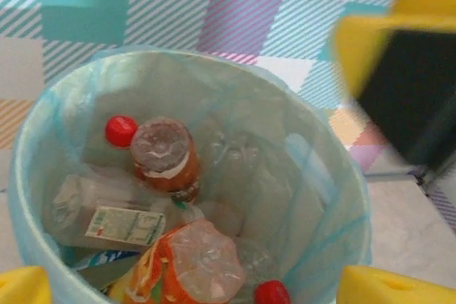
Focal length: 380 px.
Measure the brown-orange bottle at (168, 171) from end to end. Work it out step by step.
Real size: about 8.5 cm
Endpoints: (155, 118), (176, 200)
Apparent size = sqrt((176 - 155)^2 + (200 - 118)^2) = 85 px
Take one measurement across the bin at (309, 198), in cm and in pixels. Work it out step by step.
Real size: about 24.8 cm
Endpoints: (10, 211), (368, 211)
Apparent size = 368 - 10 = 358 px
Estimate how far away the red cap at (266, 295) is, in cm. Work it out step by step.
Real size: about 2.8 cm
Endpoints: (253, 297), (288, 294)
Apparent size = sqrt((288 - 253)^2 + (297 - 294)^2) = 35 px
Distance = focal length * real size / apparent size = 380 * 2.8 / 35 = 30.4 cm
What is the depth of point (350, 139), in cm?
68.6
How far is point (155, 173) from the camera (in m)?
0.34
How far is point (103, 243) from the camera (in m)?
0.32
